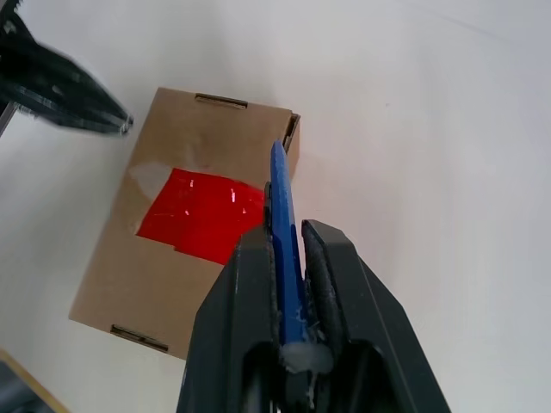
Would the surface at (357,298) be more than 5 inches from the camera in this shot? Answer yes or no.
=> no
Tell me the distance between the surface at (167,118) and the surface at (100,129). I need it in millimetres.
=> ~54 millimetres
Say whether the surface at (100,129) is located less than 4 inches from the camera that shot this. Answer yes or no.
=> no
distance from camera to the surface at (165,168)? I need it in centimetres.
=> ~19.5 centimetres
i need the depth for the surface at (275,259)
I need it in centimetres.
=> ~7.4 centimetres
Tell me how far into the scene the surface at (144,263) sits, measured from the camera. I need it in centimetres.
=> ~18.1 centimetres
